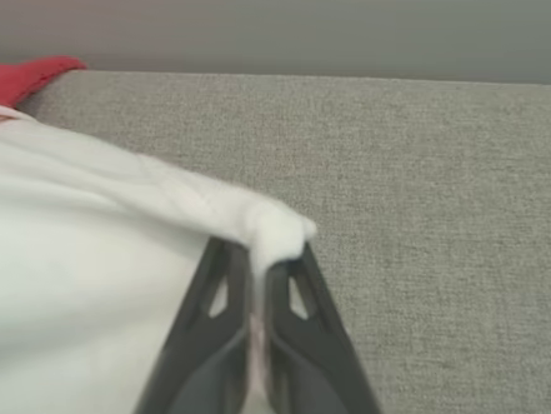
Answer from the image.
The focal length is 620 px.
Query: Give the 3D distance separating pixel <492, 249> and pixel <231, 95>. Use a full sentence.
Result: Going straight from pixel <492, 249> to pixel <231, 95> covers 11.5 cm.
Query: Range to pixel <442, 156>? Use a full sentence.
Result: The distance from the camera to pixel <442, 156> is 23.5 cm.
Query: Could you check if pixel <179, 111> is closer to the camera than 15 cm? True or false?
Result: False
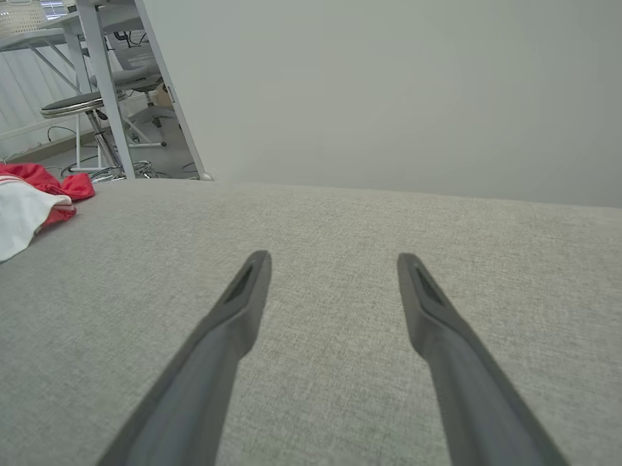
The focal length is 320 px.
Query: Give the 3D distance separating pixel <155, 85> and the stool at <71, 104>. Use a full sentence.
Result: Going straight from pixel <155, 85> to the stool at <71, 104> covers 126.3 cm.
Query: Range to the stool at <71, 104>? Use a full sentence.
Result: The distance from the camera to the stool at <71, 104> is 119.9 cm.
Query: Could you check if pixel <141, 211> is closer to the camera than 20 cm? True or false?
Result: False
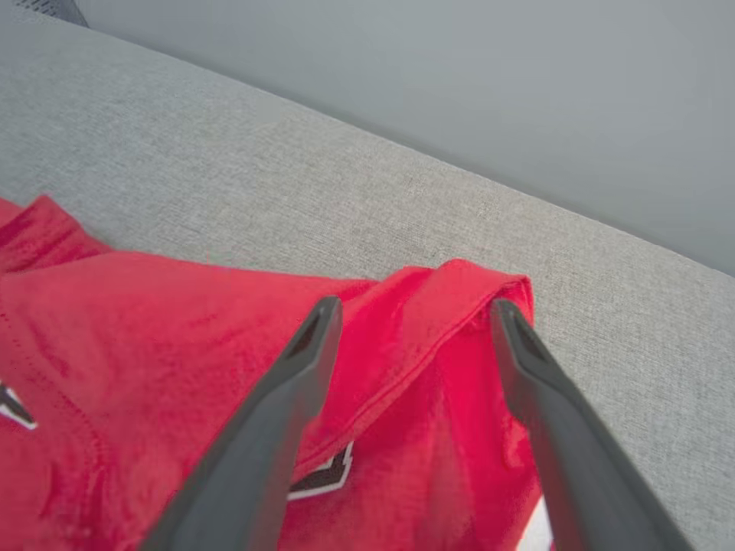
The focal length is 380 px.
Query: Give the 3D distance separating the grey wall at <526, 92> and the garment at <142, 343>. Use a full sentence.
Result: Going straight from the grey wall at <526, 92> to the garment at <142, 343> covers 35.2 cm.
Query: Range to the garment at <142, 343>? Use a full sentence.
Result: The distance from the camera to the garment at <142, 343> is 13.2 cm.
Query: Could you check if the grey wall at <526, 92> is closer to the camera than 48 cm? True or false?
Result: True
